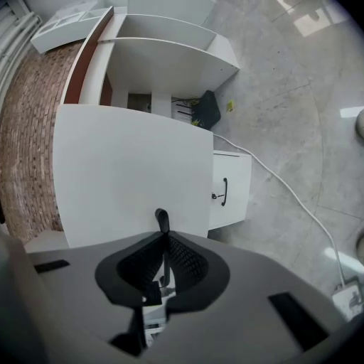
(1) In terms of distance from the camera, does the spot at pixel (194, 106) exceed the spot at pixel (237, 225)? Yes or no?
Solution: yes
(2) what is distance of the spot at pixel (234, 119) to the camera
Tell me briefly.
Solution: Approximately 54.3 centimetres.
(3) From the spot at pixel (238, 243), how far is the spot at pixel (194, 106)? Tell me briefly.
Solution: Best guess: 104.5 centimetres.
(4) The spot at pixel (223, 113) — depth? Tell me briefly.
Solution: 61.7 centimetres, roughly.
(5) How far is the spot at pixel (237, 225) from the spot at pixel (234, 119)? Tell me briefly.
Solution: Best guess: 59.4 centimetres.
